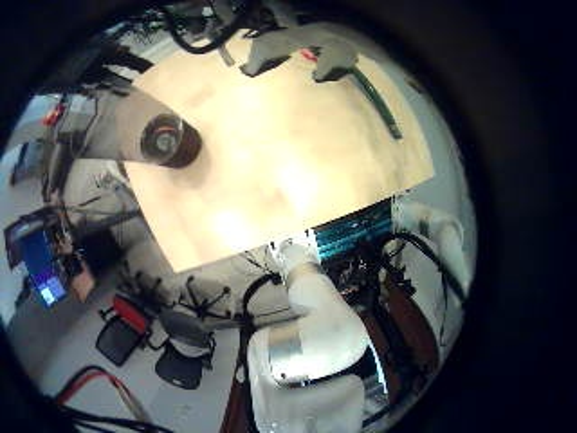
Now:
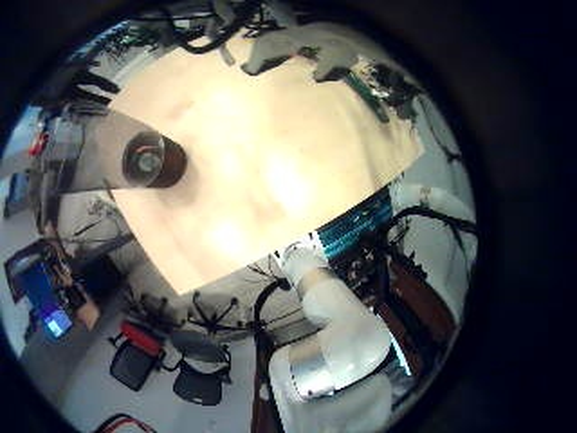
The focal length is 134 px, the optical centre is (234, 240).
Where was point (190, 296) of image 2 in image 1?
[185, 278]
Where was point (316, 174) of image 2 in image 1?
[321, 176]
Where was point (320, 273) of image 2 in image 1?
[309, 267]
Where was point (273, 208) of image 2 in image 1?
[275, 201]
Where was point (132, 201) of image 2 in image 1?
[144, 177]
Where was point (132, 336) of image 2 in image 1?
[122, 311]
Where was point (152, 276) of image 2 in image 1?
[150, 255]
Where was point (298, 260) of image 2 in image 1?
[291, 254]
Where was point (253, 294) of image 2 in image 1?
[245, 285]
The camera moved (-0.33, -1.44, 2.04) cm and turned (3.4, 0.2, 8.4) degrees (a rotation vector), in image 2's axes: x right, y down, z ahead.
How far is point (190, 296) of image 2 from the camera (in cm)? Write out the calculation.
Match in image 1: (185, 278)
Lens distortion: small
Without the rotation = (185, 278) rotated by (-3.4, -0.2, -8.4) degrees = (190, 294)
Shift in y = 294 - 296 = -2 px, too small to triangulate
Depth ≈ 138.6 cm
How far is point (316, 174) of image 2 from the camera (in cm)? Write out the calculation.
Match in image 1: (321, 176)
Lens distortion: too large to triangulate
Depth ≈ 25.4 cm
